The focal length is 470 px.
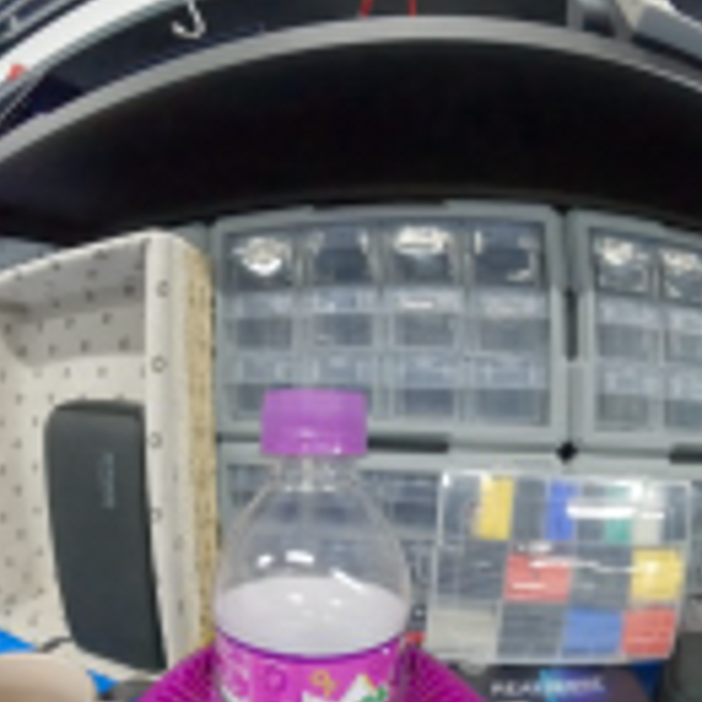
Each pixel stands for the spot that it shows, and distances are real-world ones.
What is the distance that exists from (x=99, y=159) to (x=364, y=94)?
0.224 meters

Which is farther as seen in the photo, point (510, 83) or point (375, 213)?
point (375, 213)

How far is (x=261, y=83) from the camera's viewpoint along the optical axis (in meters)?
0.265

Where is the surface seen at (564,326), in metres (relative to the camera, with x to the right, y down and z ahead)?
(0.156, -0.024, 0.323)

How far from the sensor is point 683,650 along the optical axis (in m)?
0.216

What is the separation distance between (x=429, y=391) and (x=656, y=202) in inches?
13.51

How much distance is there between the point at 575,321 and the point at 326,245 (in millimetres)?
194

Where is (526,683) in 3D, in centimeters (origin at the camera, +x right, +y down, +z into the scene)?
(12.3, 20.6, 23.5)

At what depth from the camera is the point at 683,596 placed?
0.290 metres

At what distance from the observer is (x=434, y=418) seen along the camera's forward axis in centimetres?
33.8

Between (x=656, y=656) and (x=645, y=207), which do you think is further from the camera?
(x=645, y=207)

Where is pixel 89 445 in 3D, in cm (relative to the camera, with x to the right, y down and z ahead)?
(-18.2, 5.9, 29.0)

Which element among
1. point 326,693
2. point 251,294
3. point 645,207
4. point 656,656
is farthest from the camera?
point 645,207

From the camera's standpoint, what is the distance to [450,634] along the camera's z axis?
264 mm

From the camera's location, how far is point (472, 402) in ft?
1.093

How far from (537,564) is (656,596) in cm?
10.1

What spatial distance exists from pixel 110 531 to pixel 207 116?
30.8 cm

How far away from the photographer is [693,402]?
303mm

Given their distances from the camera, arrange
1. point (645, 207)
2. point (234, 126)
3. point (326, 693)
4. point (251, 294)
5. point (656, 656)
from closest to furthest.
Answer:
point (326, 693) < point (656, 656) < point (234, 126) < point (251, 294) < point (645, 207)

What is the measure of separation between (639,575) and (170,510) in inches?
12.85

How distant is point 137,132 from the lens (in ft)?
1.008

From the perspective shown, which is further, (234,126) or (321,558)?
(234,126)

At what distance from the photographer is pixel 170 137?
327 millimetres
